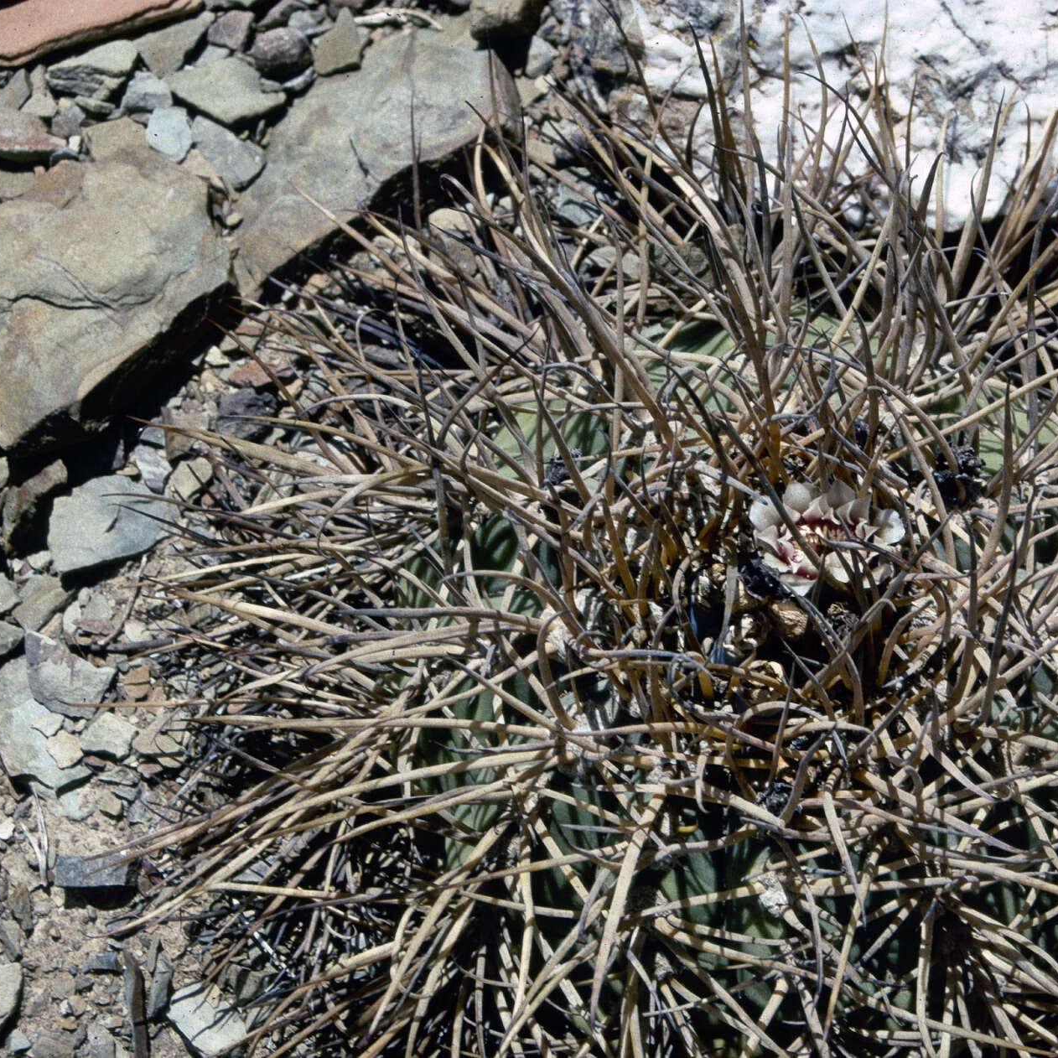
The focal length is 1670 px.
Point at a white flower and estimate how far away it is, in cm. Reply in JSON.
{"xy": [820, 533], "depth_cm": 39.1}
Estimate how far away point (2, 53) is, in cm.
55.8
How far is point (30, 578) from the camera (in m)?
0.51
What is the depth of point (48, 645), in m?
0.50
